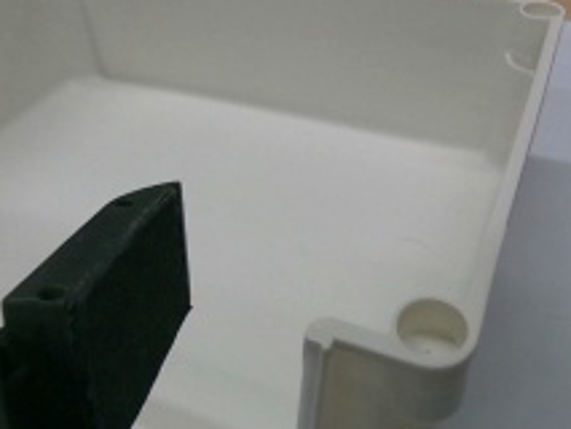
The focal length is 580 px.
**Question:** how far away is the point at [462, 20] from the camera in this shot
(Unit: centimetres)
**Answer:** 25.5

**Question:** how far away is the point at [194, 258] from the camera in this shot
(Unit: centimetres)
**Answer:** 25.5

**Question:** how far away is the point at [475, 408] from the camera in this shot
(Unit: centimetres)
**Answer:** 19.3

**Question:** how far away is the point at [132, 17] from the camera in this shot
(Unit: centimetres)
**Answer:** 34.6

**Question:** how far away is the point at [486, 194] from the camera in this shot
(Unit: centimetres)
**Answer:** 26.5

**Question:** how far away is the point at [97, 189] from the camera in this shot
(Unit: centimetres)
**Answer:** 29.7

